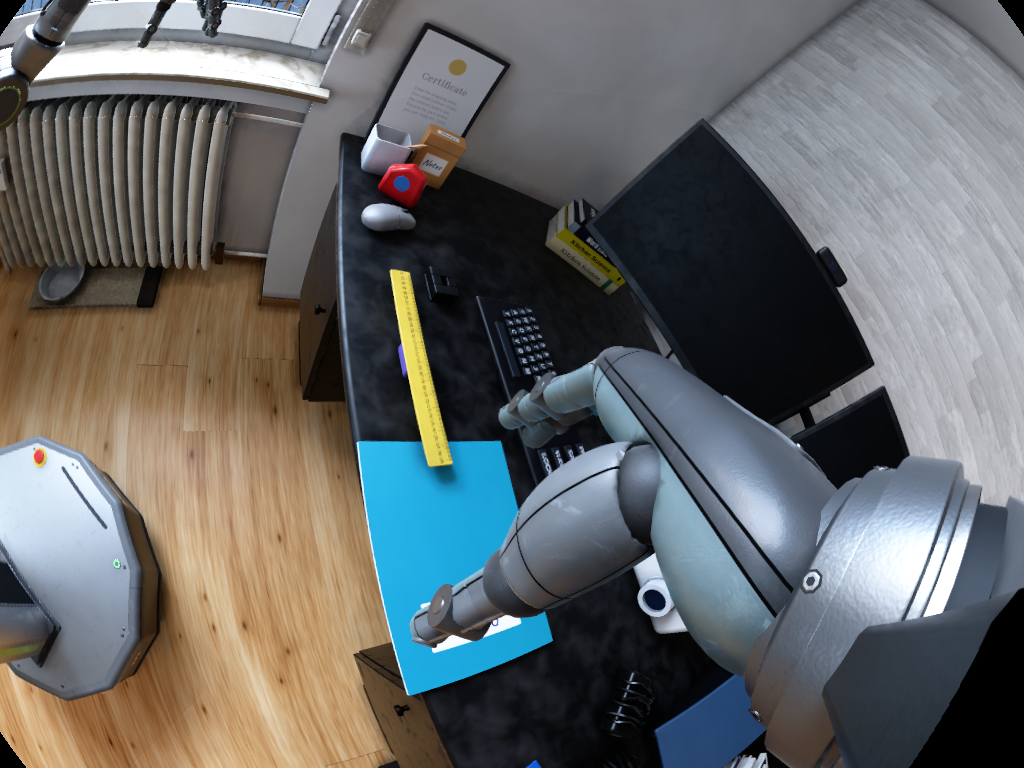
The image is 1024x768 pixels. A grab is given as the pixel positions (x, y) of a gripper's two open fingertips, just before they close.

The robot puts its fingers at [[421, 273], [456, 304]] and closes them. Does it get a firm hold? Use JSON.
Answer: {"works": true}

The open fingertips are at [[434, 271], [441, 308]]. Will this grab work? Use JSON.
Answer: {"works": true}

